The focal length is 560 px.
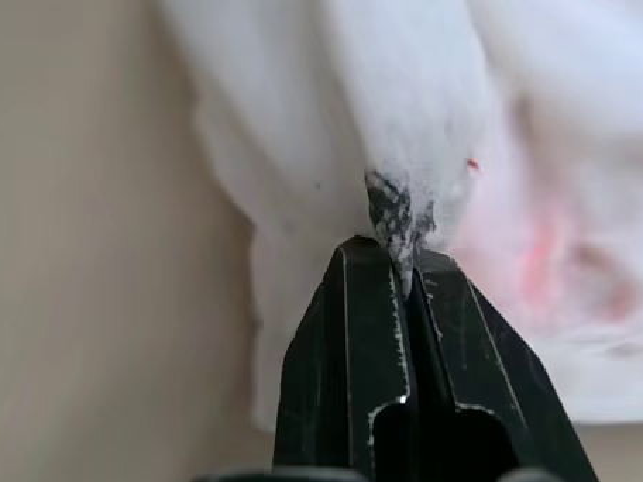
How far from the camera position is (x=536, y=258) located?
15.9 centimetres

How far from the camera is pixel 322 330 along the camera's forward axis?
6.8cm

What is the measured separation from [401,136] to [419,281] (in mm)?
20

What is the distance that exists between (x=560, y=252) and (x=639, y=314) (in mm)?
36

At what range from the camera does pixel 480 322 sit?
67 millimetres

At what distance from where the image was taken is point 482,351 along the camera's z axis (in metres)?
0.064

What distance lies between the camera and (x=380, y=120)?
7.5 centimetres

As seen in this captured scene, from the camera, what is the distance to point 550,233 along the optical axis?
16.2 centimetres

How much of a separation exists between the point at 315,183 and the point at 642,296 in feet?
0.442

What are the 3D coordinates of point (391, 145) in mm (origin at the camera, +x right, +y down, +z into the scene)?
(10, -13, 75)

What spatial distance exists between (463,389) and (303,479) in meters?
0.020

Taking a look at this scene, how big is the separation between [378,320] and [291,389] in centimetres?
1.3

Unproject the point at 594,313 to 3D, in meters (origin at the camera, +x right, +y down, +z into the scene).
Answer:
(0.083, 0.022, 0.166)

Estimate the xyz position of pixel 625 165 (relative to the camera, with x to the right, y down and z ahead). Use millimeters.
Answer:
(92, -23, 163)

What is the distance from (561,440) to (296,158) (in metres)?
0.053

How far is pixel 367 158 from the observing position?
0.246ft

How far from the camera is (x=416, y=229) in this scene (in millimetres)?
75

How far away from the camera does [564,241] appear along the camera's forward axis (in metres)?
0.163
